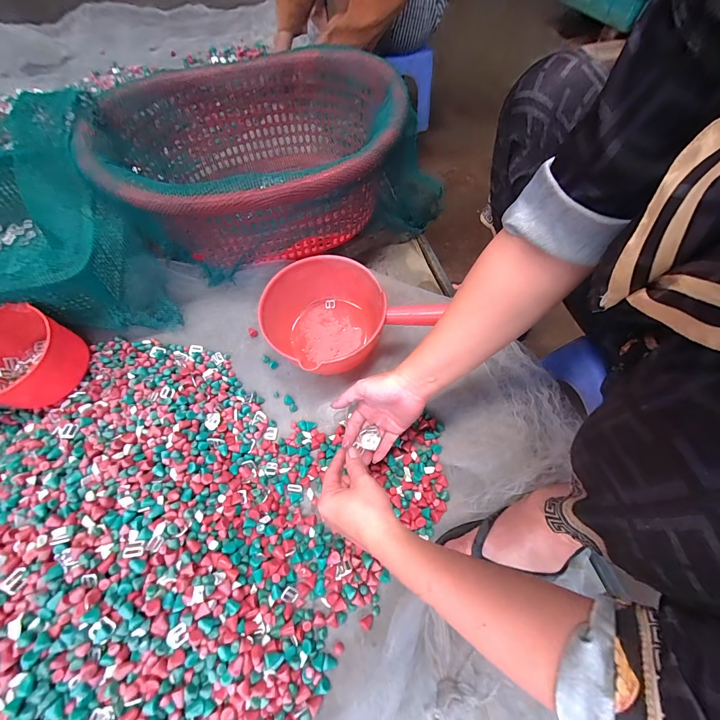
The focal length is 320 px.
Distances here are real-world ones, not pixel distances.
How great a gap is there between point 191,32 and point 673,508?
1631mm

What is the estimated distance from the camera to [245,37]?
1087mm

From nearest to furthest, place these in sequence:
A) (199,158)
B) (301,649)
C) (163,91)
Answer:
(301,649), (163,91), (199,158)

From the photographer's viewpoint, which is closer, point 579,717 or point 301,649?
point 579,717

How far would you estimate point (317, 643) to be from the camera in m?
0.39

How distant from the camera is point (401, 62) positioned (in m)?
0.88

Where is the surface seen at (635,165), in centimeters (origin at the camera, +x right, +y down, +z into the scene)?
(17.1, -12.0, 20.0)

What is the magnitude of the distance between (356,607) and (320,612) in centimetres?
4.6

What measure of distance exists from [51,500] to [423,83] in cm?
128.7

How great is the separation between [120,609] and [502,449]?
487 millimetres

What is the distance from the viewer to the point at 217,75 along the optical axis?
607 millimetres

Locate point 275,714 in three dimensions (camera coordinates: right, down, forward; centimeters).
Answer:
(-9.2, 38.6, 35.0)

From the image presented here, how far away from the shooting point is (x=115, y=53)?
3.251 feet

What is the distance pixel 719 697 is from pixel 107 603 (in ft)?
1.63

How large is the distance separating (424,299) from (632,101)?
1.315 ft

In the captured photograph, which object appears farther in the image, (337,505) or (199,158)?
(199,158)

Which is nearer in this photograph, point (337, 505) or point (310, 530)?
point (337, 505)

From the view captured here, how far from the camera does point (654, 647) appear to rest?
0.20m

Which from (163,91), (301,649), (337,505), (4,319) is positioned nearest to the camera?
(337,505)

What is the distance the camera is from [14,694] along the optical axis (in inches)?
12.20

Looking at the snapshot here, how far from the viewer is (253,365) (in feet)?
1.82

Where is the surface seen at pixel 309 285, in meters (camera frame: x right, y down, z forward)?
(-0.085, -0.126, 0.547)

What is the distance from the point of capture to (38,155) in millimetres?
588
